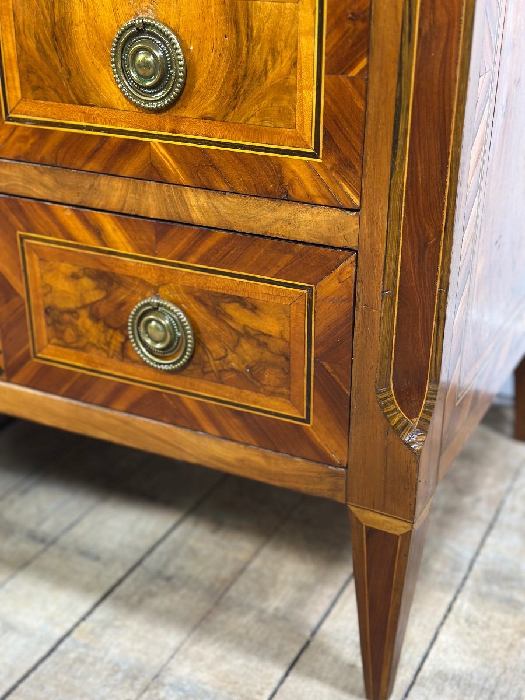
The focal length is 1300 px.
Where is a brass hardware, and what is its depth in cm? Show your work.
Location: (148, 63)
Opposite edges: (133, 20), (163, 108)
Size in pixels = sqrt((163 - 133)**2 + (108 - 20)**2) = 93 px
Real size ~ 6.4 cm
Distance = focal length * real size / size in pixels = 1300 * 6.4 / 93 = 89.5 cm
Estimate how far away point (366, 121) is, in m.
0.842
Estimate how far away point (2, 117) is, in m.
0.964
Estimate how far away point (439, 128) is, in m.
0.824
